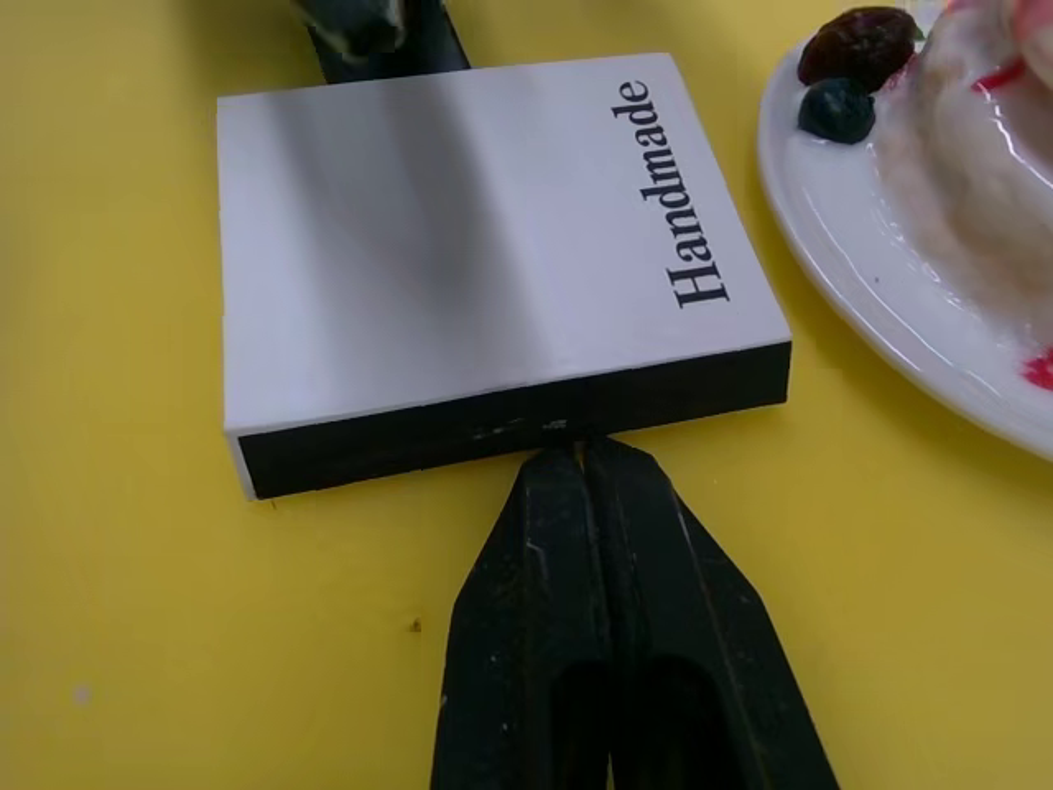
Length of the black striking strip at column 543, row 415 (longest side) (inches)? Around 3.1 in
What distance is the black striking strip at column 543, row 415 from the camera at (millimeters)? Around 91 mm
